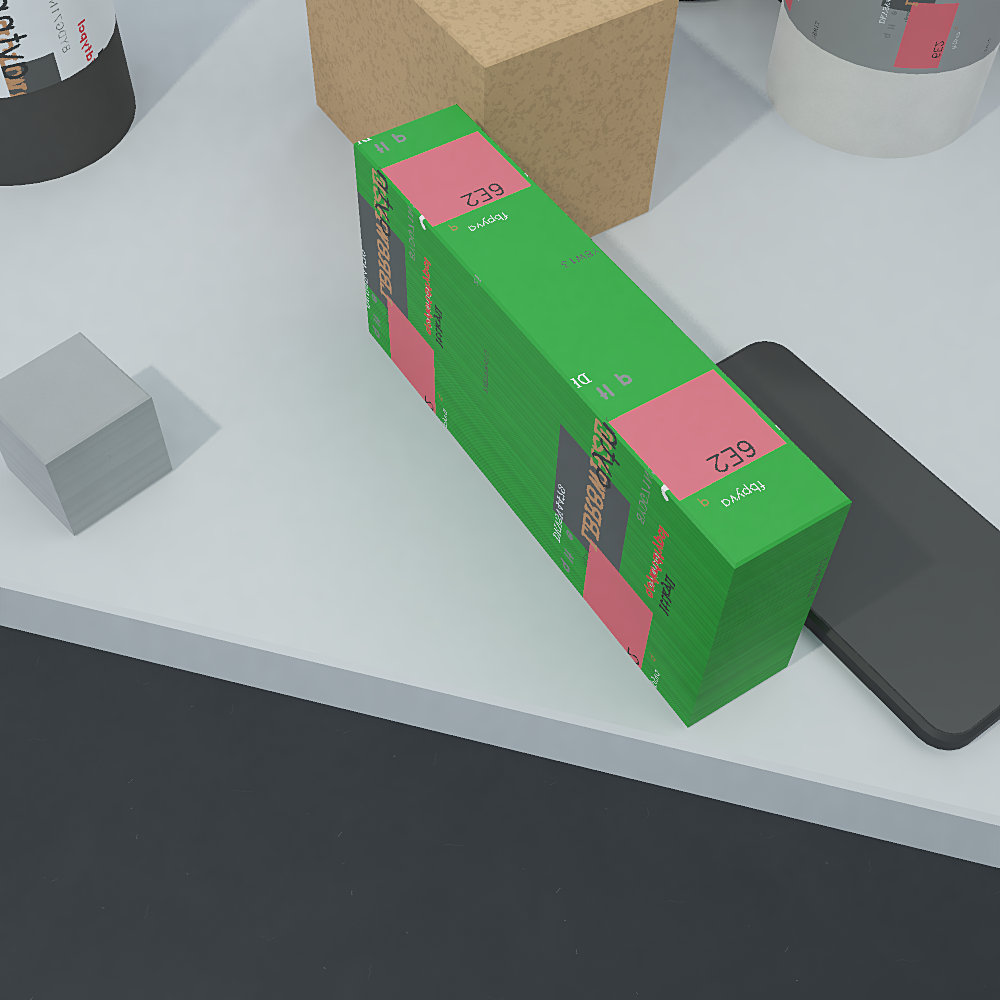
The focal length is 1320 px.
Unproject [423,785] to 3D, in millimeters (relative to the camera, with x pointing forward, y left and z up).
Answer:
(1076, 62, -232)

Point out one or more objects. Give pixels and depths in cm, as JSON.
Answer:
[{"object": "box", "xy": [592, 414], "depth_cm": 34.4}]

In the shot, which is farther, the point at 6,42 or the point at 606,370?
the point at 6,42

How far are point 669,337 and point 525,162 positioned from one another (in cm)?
12.4

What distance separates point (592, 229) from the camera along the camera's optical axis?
500 mm

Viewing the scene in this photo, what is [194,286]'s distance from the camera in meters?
0.48

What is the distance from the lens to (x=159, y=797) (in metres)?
1.06

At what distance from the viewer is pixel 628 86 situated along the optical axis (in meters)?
0.46

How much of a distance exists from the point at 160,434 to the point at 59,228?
0.433ft

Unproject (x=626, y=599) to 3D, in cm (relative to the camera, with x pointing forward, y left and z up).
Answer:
(37.7, -3.6, -2.8)

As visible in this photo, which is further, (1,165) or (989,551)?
(1,165)

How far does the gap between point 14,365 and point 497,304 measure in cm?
19.2

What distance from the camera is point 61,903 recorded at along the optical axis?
101.2cm

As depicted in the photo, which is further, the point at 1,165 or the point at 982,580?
the point at 1,165

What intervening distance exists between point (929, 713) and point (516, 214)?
18.6 cm

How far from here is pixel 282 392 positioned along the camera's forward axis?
45.4cm

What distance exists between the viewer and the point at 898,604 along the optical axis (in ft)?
1.30

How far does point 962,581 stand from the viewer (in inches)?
15.88
